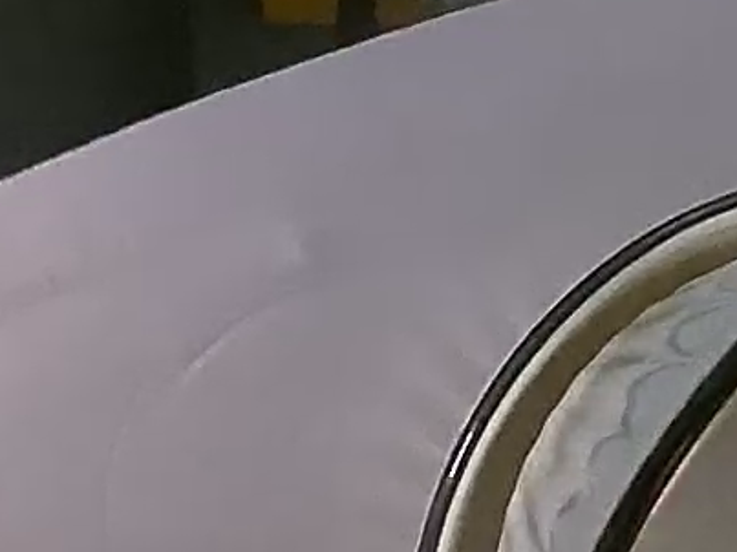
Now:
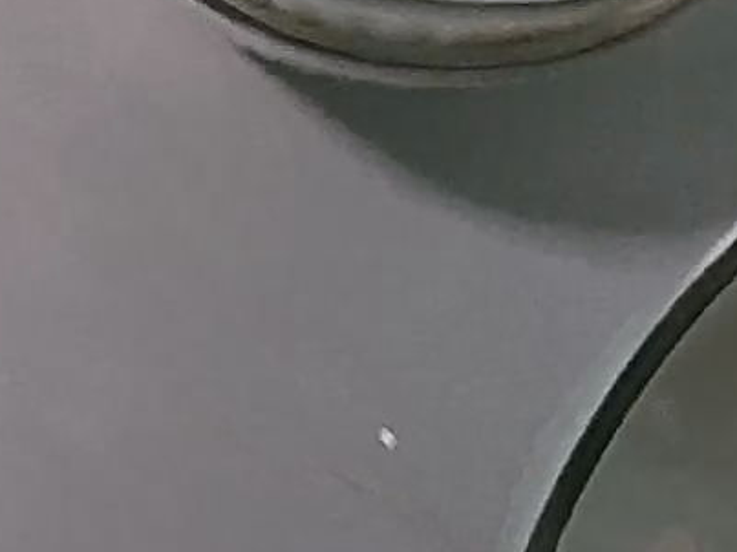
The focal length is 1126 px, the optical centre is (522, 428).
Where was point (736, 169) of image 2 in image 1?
out of view
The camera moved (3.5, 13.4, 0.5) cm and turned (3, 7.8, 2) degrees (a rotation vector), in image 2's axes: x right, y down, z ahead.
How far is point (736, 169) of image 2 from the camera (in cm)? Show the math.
Match in image 1: out of view, so can't triangulate
Depth ≈ 20.5 cm
